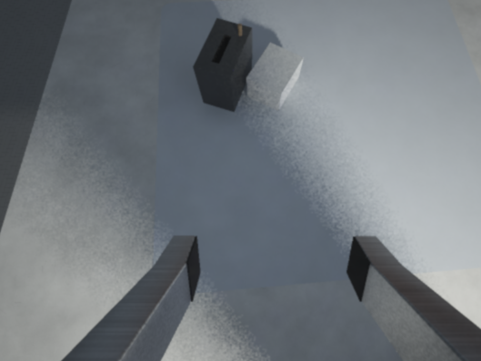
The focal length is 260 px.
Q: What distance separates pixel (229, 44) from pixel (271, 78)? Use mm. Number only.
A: 66
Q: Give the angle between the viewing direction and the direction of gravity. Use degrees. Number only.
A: 18
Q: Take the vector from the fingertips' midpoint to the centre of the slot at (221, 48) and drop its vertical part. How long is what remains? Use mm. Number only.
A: 249
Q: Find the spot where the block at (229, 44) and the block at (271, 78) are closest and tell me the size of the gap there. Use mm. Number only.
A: 8
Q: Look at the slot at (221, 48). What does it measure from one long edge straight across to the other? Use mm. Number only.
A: 10
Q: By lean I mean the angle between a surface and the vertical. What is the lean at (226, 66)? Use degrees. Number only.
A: 90
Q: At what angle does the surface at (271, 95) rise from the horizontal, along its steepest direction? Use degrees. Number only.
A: 90
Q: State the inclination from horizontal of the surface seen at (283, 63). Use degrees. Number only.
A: 0
